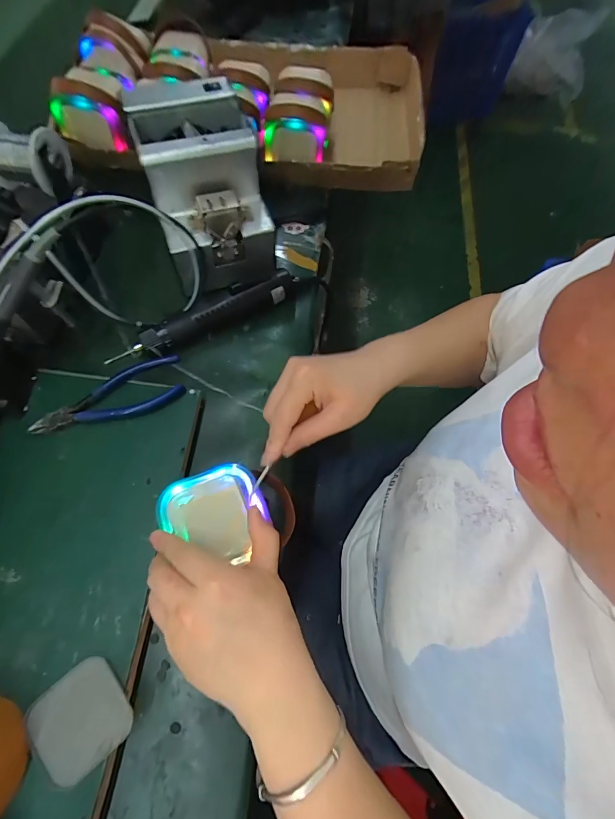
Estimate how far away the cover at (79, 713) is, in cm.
29.1
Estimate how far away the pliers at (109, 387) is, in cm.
39.8
